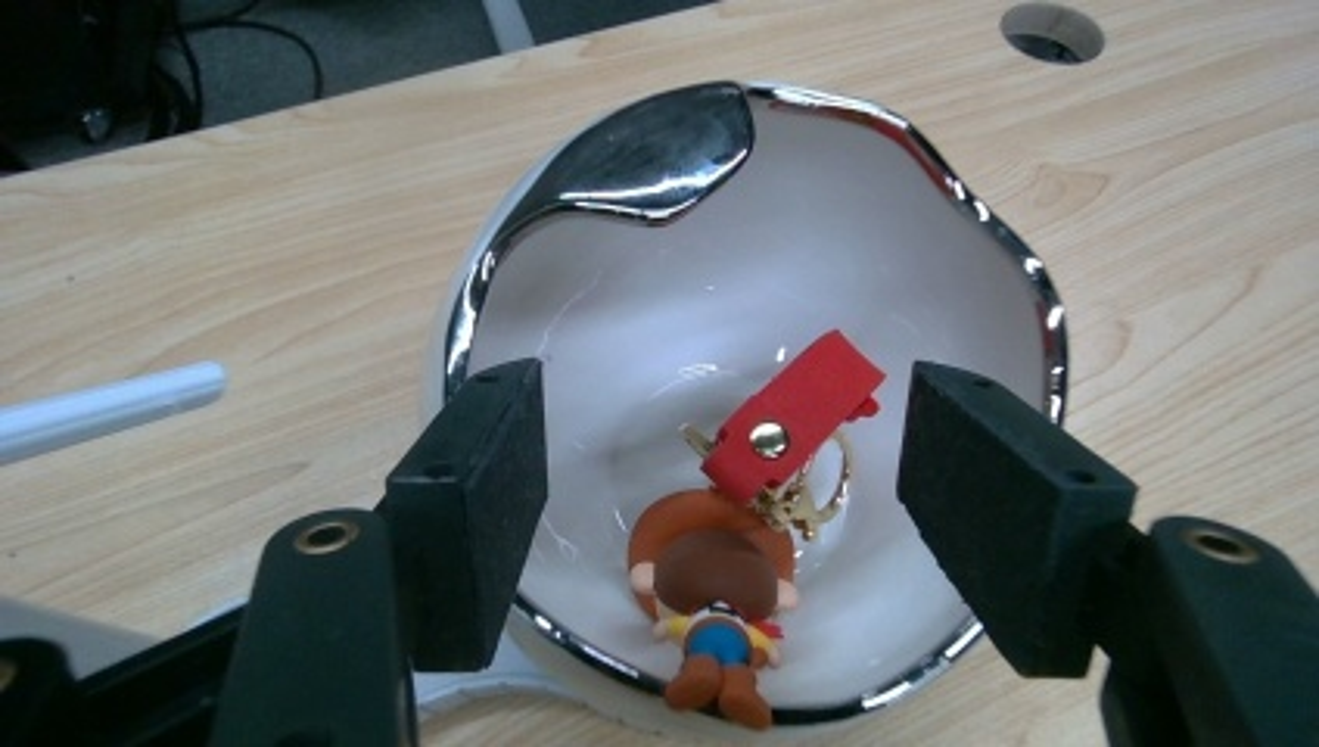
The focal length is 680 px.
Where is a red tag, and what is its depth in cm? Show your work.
Location: (813, 396)
Endpoints: (767, 390), (816, 449)
Apparent size = sqrt((816 - 767)^2 + (449 - 390)^2) = 77 px
Real size ≈ 1.6 cm
Distance = focal length * real size / apparent size = 680 * 1.6 / 77 = 14.1 cm
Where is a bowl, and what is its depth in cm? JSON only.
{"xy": [748, 219], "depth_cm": 17.1}
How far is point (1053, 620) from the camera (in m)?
0.072
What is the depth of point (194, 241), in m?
0.261
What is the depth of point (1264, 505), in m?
0.210
